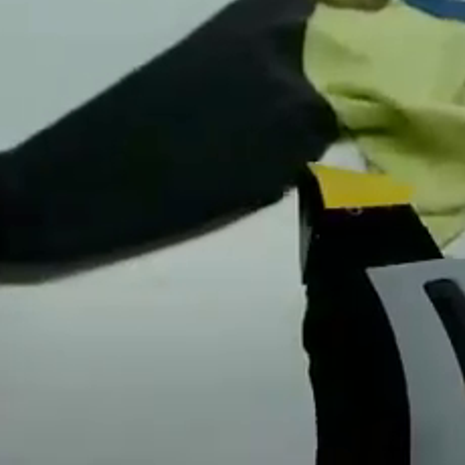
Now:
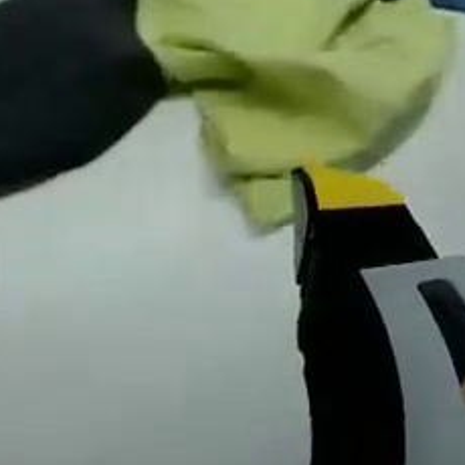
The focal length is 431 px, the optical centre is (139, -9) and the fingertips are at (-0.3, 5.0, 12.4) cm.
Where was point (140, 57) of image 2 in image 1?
[316, 104]
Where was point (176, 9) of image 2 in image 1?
[341, 58]
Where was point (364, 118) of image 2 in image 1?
out of view
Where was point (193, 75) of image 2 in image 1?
[358, 123]
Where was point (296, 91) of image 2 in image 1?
[444, 140]
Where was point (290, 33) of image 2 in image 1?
[430, 84]
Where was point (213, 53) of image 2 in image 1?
[376, 103]
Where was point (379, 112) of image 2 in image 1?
out of view
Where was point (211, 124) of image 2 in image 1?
[374, 168]
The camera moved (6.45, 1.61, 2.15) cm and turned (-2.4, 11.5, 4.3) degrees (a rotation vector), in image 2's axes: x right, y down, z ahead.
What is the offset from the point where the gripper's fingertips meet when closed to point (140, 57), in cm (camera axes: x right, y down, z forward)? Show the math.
Match in image 1: (316, 104)
Lens distortion: too large to triangulate
Estimated depth ≈ 24.7 cm
Right of the camera = (x - centre x) · depth / focal length = (140 - 139) · 24.7 / 431 = 0.1 cm
Down from the camera = (y - centre y) · depth / focal length = (57 - (-9)) · 24.7 / 431 = 3.8 cm
From the fingertips = (right, down, depth) - fingertips = (0.1, 3.8, 24.7) - (-0.3, 5.0, 12.4) = (0.4, -1.2, 12.3) cm
If I closed now, would that point be between the fingertips? no
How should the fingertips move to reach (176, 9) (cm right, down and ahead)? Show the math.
Match in image 1: (341, 58)
Lens distortion: too large to triangulate
Estimated depth ≈ 31.9 cm
Right of the camera = (x - centre x) · depth / focal length = (176 - 139) · 31.9 / 431 = 2.7 cm
Down from the camera = (y - centre y) · depth / focal length = (9 - (-9)) · 31.9 / 431 = 1.3 cm
From the fingertips = (right, down, depth) - fingertips = (2.7, 1.3, 31.9) - (-0.3, 5.0, 12.4) = (3.0, -3.7, 19.5) cm
If I closed now, would that point be between the fingertips? no
